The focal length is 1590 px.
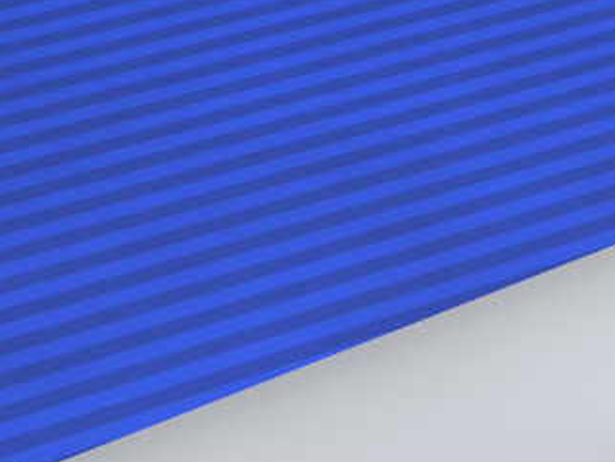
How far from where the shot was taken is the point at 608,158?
61.1cm

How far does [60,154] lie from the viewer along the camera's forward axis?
60.4 cm

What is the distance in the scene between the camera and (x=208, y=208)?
0.587 meters

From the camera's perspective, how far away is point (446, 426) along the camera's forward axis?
0.242 m

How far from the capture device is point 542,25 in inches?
26.12
